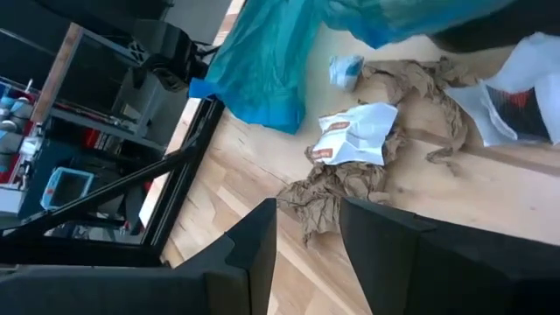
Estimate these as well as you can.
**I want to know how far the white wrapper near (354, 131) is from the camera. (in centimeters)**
27.7 cm

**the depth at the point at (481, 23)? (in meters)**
0.219 m

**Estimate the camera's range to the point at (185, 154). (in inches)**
21.0 in

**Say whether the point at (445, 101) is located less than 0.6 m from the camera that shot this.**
Yep

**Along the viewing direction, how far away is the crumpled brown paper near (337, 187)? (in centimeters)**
29.6 cm

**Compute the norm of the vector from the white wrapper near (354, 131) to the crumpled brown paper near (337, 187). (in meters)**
0.061 m

